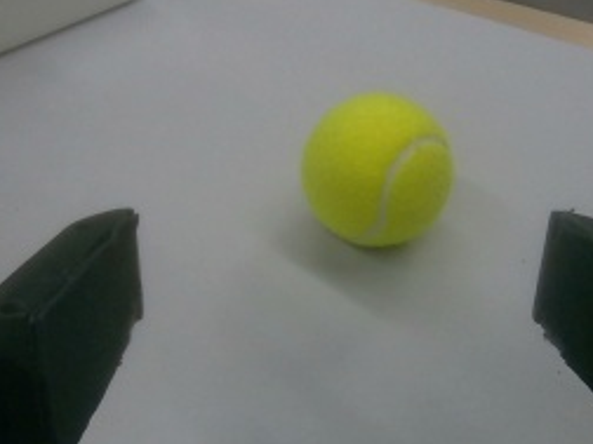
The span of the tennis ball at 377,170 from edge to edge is 0.063 m.
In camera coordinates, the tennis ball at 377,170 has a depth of 0.202 m.
